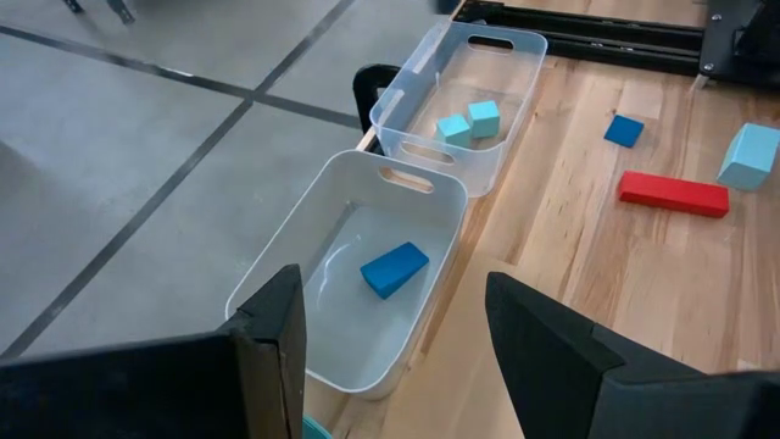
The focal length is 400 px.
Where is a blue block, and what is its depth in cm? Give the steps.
Position in the image: (394, 267)
Endpoints: (384, 255), (406, 279)
Apparent span = √((406 − 384)² + (279 − 255)²) = 33 px
Physical span ≈ 3.1 cm
Distance = focal length × physical span ÷ apparent span = 400 × 3.1 ÷ 33 = 37.6 cm
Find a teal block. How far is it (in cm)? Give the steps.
Position in the image: (483, 110)
Endpoints: (481, 103), (487, 137)
Apparent span = √((487 − 481)² + (137 − 103)²) = 35 px
Physical span ≈ 3.9 cm
Distance = focal length × physical span ÷ apparent span = 400 × 3.9 ÷ 35 = 44.6 cm
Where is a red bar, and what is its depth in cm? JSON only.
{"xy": [700, 199], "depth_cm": 36.8}
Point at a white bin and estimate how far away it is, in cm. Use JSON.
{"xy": [358, 214], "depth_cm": 42.8}
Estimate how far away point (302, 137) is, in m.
1.77
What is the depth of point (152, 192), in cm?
170.6
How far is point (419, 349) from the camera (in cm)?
34.3
